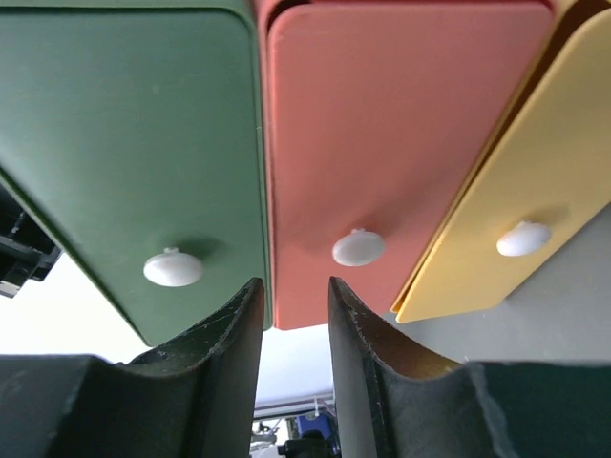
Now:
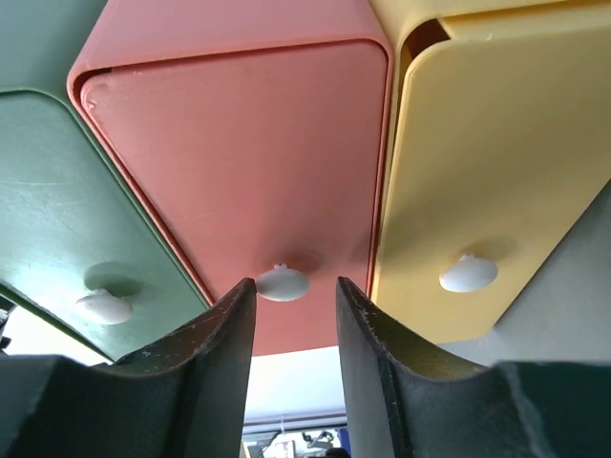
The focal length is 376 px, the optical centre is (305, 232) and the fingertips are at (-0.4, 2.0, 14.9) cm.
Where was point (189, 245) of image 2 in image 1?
[284, 203]
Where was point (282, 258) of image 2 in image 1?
[366, 221]
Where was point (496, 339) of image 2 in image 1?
[507, 309]
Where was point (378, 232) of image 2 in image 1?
[462, 197]
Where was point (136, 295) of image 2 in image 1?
[208, 255]
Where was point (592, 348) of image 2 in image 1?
out of view
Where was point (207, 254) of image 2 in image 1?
[297, 214]
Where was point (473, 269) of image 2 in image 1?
[530, 233]
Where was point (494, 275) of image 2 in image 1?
[547, 238]
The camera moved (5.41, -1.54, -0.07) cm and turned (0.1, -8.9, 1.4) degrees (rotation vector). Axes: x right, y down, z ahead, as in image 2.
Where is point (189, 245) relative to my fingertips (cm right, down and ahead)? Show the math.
Same point in image 1: (284, 203)
Lens distortion: small
With the camera's turn undone = (284, 203) rotated by (-0.1, 8.9, -1.4) degrees = (342, 203)
Parallax in x = 342 - 189 = 153 px
Pixels from centre = 342 - 305 = 37 px
Depth = (focal length · move right - pixels from centre · move ahead) / parallax = (376 · 5.41 - 37 · (-0.07)) / 153 = (2034.16 - (-2.59)) / 153 = 2036.75 / 153 = 13.3 cm
Right of the camera = (x - centre x) · depth / focal length = (189 - 305) · 13.3 / 376 = -4.1 cm
Down from the camera = (y - centre y) · depth / focal length = (245 - 232) · 13.3 / 376 = 0.5 cm
From the fingertips = (right, down, depth) - fingertips = (-4.1, 0.5, 13.3) - (-0.4, 2.0, 14.9) = (-3.7, -1.5, -1.6) cm
Would the fingertips close on that exact spot? no
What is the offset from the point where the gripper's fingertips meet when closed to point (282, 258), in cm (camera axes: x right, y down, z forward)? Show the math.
Same point in image 1: (366, 221)
Lens distortion: small
With the camera's turn undone = (366, 221) rotated by (-0.1, 8.9, -1.4) degrees = (428, 219)
Parallax in x = 428 - 282 = 146 px
Pixels from centre = 428 - 305 = 123 px
Depth = (focal length · move right - pixels from centre · move ahead) / parallax = (376 · 5.41 - 123 · (-0.07)) / 146 = (2034.16 - (-8.61)) / 146 = 2042.77 / 146 = 14.0 cm
Right of the camera = (x - centre x) · depth / focal length = (282 - 305) · 14.0 / 376 = -0.9 cm
Down from the camera = (y - centre y) · depth / focal length = (258 - 232) · 14.0 / 376 = 1.0 cm
From the fingertips = (right, down, depth) - fingertips = (-0.9, 1.0, 14.0) - (-0.4, 2.0, 14.9) = (-0.5, -1.0, -0.9) cm
Would the fingertips close on that exact spot? maybe
